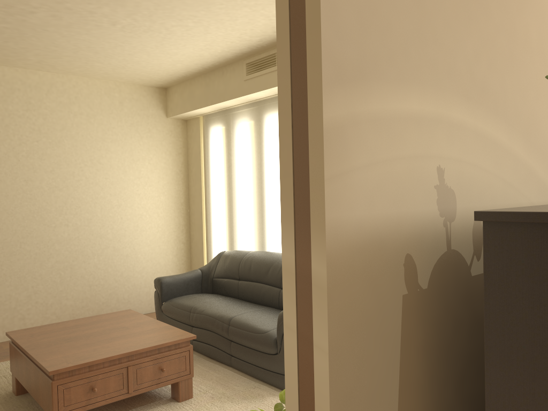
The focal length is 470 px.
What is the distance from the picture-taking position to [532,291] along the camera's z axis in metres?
0.77

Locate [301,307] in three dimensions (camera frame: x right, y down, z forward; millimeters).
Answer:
(47, 179, 829)

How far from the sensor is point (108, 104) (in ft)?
19.4

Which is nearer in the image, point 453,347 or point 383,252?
point 383,252

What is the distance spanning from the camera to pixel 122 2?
3.57m

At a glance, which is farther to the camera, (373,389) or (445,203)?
(445,203)

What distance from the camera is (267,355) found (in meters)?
3.81

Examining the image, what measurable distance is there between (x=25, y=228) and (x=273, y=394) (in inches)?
136

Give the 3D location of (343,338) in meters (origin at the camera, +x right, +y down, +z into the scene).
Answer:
(0.12, 0.23, 0.81)

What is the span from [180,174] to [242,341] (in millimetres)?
3181

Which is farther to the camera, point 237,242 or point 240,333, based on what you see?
point 237,242

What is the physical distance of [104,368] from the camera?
3.15 meters

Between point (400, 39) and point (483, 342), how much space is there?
73 centimetres

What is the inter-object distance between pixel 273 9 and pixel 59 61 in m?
2.61

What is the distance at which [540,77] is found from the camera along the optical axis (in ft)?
4.47

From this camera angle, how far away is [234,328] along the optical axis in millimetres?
4111

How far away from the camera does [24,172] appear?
5.30 m

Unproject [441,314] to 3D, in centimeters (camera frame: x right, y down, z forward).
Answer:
(36, 23, 101)

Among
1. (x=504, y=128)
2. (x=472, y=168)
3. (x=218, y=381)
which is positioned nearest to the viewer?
(x=472, y=168)

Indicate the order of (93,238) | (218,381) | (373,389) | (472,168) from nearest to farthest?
(373,389), (472,168), (218,381), (93,238)

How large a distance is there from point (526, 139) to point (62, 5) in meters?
3.50

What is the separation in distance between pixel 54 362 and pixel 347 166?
295 cm

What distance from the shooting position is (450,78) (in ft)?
3.40
